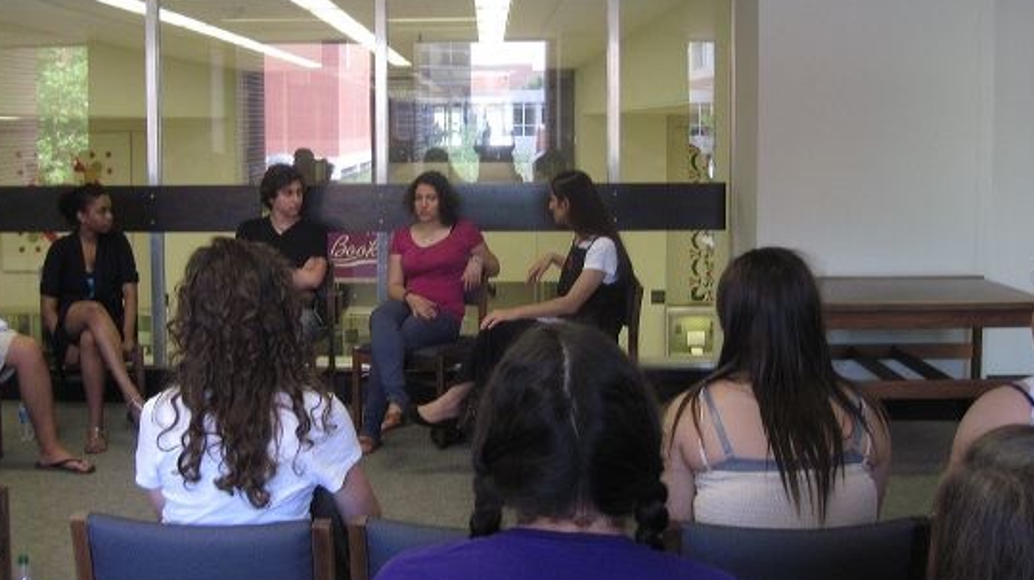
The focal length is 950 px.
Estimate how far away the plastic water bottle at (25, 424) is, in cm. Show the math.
Opposite edges: (19, 402), (28, 440)
Real size ≈ 20.2 cm
Size in the image = √((28 − 19)² + (440 − 402)²) = 39 px
Depth = focal length × real size / size in the image = 950 × 20.2 / 39 = 492.1 cm
